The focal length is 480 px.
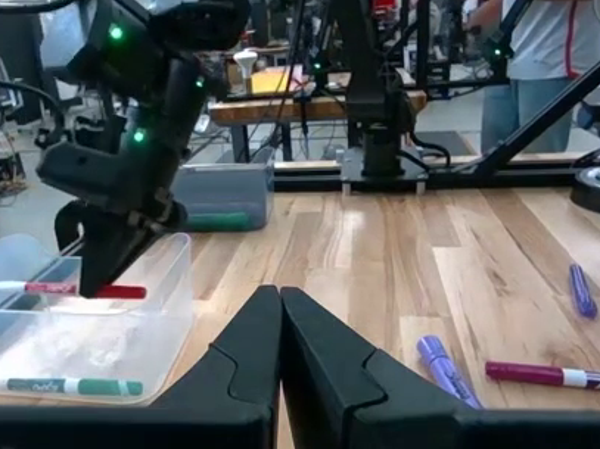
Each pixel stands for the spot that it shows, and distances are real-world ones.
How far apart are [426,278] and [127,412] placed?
48.3 cm

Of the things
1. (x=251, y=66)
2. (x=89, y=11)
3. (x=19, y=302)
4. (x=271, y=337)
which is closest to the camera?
(x=271, y=337)

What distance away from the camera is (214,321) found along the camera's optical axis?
43.7 centimetres

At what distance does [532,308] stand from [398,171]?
0.348 metres

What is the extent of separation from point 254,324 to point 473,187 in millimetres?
722

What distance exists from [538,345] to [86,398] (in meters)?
0.349

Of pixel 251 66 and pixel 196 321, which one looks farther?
pixel 251 66

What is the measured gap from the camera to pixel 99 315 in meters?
0.310

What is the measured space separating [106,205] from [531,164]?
68.5 cm

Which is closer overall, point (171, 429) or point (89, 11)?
point (171, 429)

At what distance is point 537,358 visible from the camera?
378 mm

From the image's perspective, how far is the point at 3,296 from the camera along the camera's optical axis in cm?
41.3

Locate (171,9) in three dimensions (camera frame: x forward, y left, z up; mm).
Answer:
(346, 96, 160)

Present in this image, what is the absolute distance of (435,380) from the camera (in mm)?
349

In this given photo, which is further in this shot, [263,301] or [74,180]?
[74,180]

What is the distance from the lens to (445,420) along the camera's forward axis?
0.136ft

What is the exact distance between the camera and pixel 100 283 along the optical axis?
353mm

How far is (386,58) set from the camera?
683 millimetres

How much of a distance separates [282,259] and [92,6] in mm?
331

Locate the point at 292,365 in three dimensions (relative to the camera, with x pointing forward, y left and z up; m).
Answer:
(0.088, 0.002, -0.026)

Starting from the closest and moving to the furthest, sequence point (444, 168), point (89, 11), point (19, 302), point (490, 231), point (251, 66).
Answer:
1. point (89, 11)
2. point (19, 302)
3. point (490, 231)
4. point (444, 168)
5. point (251, 66)

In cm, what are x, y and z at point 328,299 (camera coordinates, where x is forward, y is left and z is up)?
(46.8, -2.5, -7.3)

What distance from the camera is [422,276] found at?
19.75 inches
